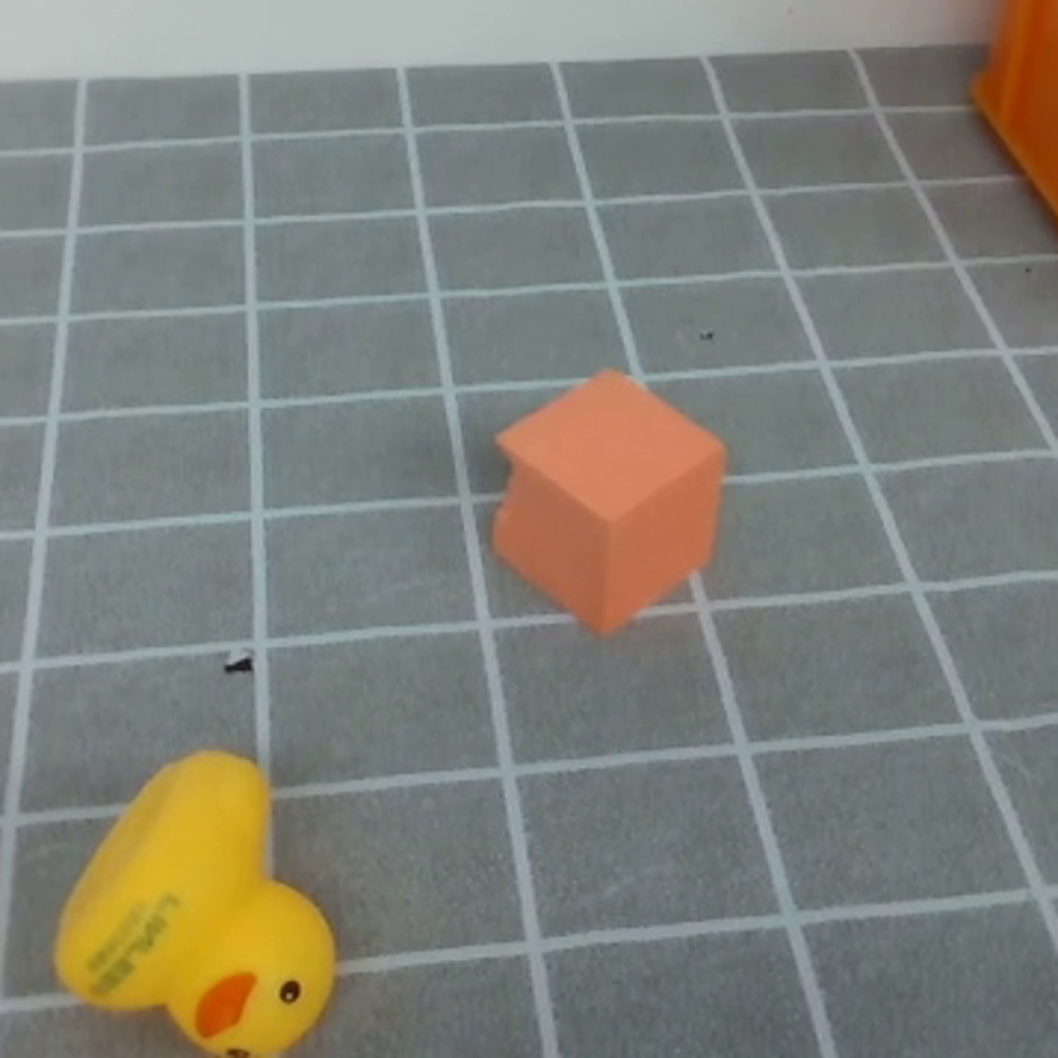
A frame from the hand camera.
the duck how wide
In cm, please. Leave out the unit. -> 4.5
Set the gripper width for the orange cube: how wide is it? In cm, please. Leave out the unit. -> 5.5
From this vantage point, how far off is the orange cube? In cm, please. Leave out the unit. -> 37.0
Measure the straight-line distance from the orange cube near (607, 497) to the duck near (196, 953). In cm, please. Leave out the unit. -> 12.5
